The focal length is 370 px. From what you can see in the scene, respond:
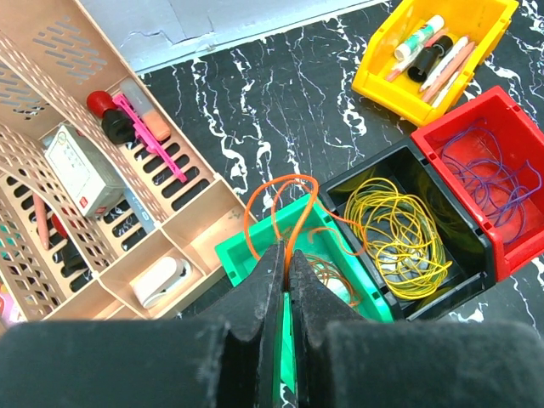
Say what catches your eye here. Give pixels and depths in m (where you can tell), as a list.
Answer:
- orange cable (298, 182)
- black bin (465, 246): 0.382 m

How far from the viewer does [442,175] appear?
1.223ft

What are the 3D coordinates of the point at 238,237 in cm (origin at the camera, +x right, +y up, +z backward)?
(-3.4, -3.5, -38.4)

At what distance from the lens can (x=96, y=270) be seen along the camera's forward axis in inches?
15.26

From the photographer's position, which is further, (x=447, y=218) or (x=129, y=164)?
(x=129, y=164)

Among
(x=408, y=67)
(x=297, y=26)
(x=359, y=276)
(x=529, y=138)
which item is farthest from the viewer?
(x=297, y=26)

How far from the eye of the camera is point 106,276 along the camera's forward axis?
0.385 metres

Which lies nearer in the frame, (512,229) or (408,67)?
(512,229)

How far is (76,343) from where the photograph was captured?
0.033 meters

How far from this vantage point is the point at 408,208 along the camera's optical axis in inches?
16.98

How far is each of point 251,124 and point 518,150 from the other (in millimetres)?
333

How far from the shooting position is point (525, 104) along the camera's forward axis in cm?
46.6

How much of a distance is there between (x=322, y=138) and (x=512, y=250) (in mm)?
259

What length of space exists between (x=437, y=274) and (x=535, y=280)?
0.384 ft

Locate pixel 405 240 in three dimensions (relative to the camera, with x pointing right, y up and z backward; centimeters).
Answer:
(15.9, -4.3, -42.8)

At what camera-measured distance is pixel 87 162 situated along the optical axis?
46.1 centimetres

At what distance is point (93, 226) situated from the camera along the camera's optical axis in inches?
18.68

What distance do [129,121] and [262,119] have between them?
0.177 metres
